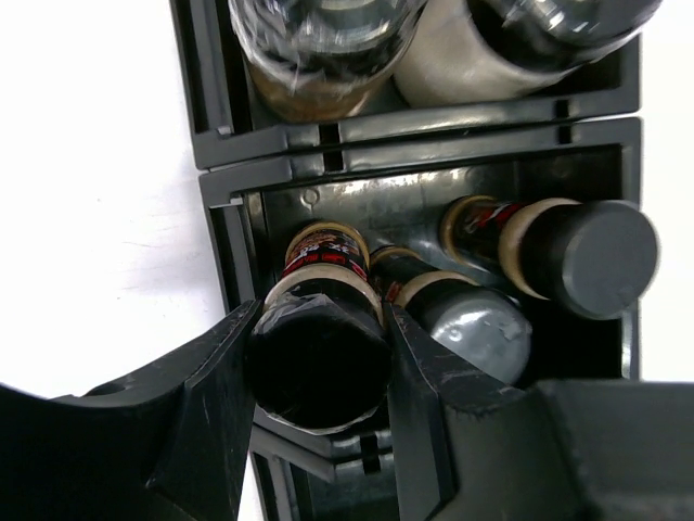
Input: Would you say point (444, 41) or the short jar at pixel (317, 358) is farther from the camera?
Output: point (444, 41)
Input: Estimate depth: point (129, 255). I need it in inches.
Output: 9
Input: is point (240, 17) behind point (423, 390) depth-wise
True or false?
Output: True
